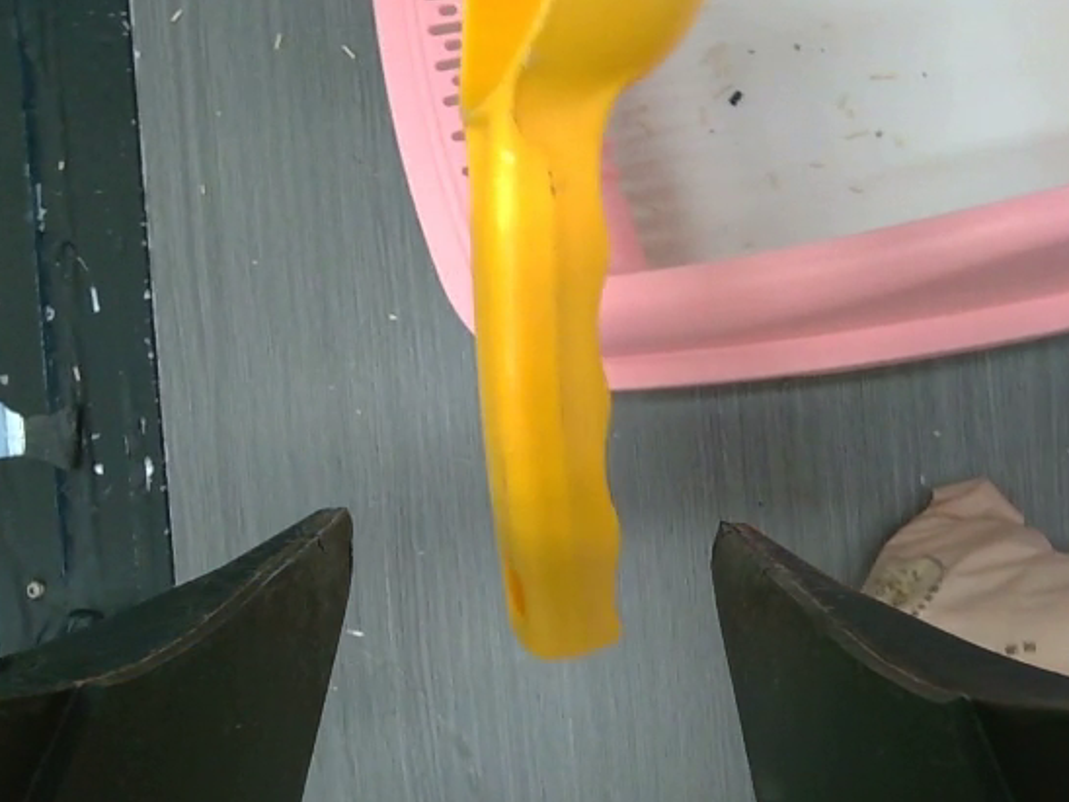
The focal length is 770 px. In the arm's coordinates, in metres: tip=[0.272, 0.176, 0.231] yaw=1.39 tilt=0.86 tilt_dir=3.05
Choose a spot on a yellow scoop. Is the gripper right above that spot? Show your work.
Yellow scoop: pixel (554, 45)
Spot straight below the gripper: (529, 535)
Gap right in the picture: about 0.006 m
Gap up in the picture: about 0.084 m
Picture right, in the arm's axes = (cos(yaw), sin(yaw)) = (cos(1.39), sin(1.39)) = (0.180, 0.984)
Picture up, in the arm's axes = (-sin(yaw), cos(yaw)) = (-0.984, 0.180)
Move = gap right * picture right + gap up * picture up = 0.006 * (0.180, 0.984) + 0.084 * (-0.984, 0.180) = (-0.082, 0.021) m
New position = tip + move = (0.272, 0.176) + (-0.082, 0.021) = (0.190, 0.197) m
Length of the move = sqrt((-0.082)^2 + 0.021^2) = 0.085 m
Lined up (within 0.02 m)? 0.085 >= 0.02, so no
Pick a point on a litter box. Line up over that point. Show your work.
Litter box: pixel (872, 170)
Spot straight below the gripper: (529, 535)
Gap right in the picture: about 0.130 m
Gap up in the picture: about 0.141 m
Picture right, in the arm's axes = (cos(yaw), sin(yaw)) = (cos(1.39), sin(1.39)) = (0.180, 0.984)
Picture up, in the arm's axes = (-sin(yaw), cos(yaw)) = (-0.984, 0.180)
Move = gap right * picture right + gap up * picture up = 0.130 * (0.180, 0.984) + 0.141 * (-0.984, 0.180) = (-0.115, 0.153) m
New position = tip + move = (0.272, 0.176) + (-0.115, 0.153) = (0.157, 0.329) m
Length of the move = sqrt((-0.115)^2 + 0.153^2) = 0.191 m
Lined up already (within 0.02 m)? 0.191 >= 0.02, so no
